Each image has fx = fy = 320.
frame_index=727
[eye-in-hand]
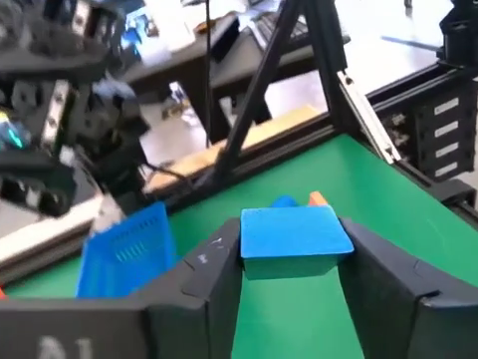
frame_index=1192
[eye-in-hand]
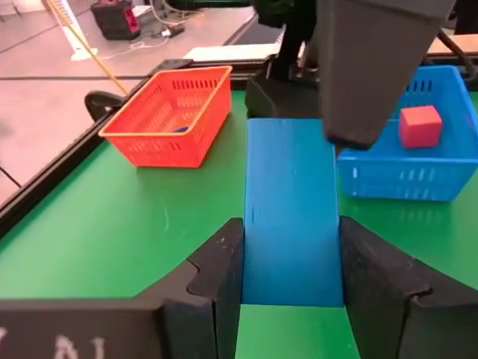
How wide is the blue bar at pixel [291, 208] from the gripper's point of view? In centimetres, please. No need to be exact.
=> About 3 cm across.
